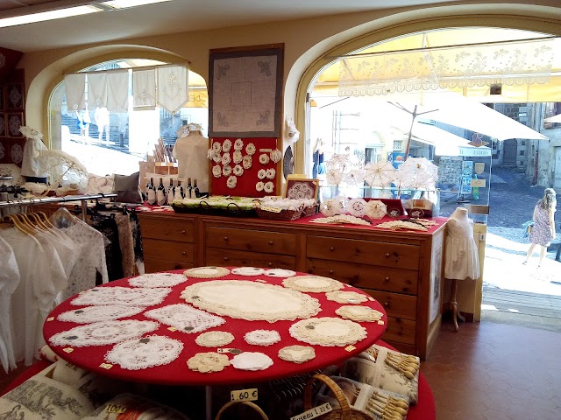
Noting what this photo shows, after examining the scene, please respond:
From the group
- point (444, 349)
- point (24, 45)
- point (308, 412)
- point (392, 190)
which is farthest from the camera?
point (24, 45)

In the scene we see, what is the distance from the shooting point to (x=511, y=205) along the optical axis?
500cm

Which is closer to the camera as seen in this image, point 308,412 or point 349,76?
point 308,412

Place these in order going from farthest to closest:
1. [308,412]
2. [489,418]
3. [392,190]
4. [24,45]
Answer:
1. [24,45]
2. [392,190]
3. [489,418]
4. [308,412]

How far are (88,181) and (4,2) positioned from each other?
205 cm

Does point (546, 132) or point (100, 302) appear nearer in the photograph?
point (100, 302)

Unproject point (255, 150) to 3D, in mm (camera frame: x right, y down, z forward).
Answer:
(-265, -637, 4723)

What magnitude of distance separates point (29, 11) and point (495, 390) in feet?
16.9

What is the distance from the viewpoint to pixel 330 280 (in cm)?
250

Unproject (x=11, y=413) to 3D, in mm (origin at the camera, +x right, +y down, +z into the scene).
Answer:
(-944, 716, 1565)

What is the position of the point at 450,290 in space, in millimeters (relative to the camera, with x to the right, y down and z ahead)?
(1651, 789, 4336)

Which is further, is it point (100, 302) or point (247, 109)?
point (247, 109)

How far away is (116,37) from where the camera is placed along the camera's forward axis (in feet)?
17.5

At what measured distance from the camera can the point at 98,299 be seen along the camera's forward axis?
212 cm

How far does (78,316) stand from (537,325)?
412 centimetres

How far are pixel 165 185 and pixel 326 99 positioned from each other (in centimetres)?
211

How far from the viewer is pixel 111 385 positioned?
1.83m

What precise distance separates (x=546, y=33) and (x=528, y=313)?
107 inches

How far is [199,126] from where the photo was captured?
5.13m

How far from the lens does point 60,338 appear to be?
5.52 feet

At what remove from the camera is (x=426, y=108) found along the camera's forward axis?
4.99 metres

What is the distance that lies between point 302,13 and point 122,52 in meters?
2.78

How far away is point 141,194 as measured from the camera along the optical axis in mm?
5148
